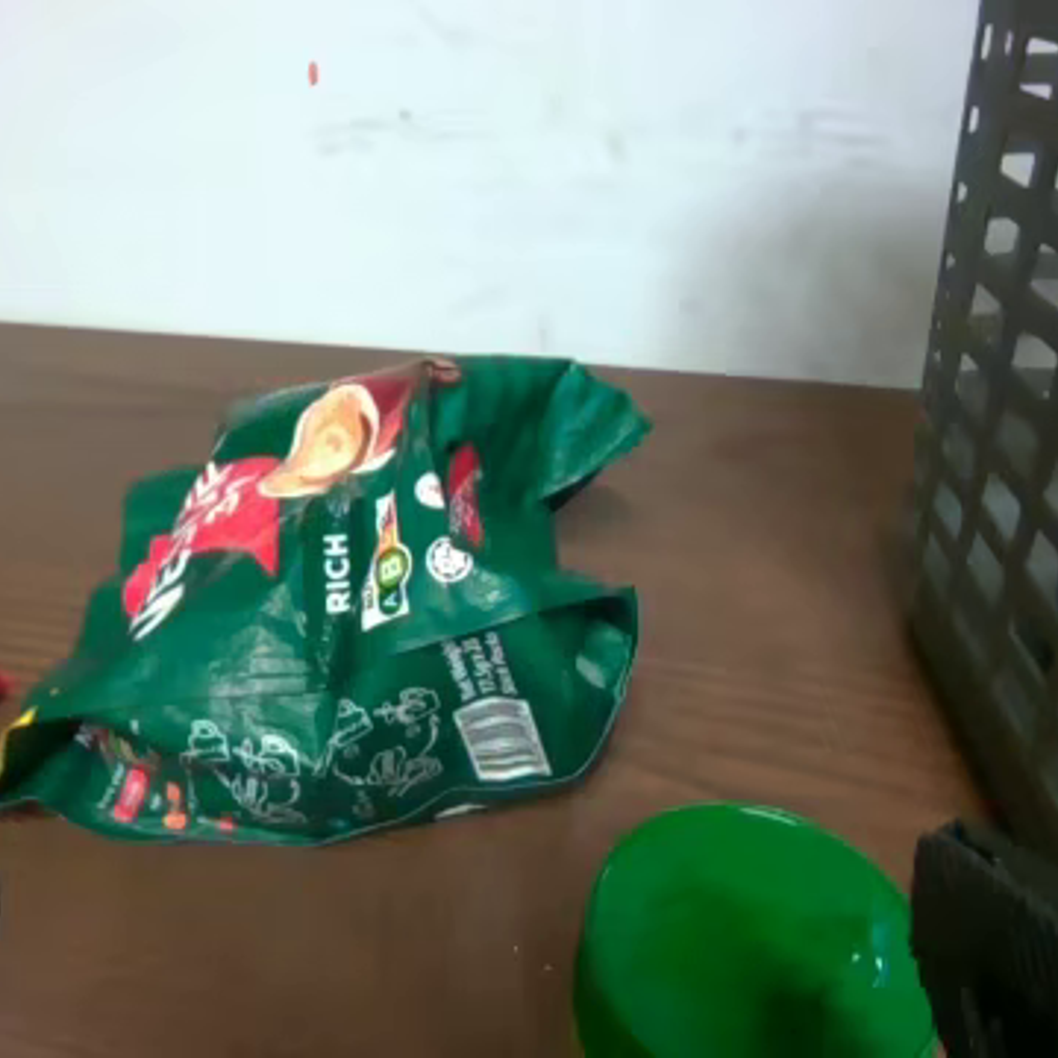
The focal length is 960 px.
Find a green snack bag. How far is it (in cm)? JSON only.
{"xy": [342, 674], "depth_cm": 27.2}
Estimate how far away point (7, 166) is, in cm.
61.9
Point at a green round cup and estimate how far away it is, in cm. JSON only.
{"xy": [747, 959], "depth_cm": 18.0}
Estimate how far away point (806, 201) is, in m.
0.538
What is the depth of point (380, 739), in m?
0.272
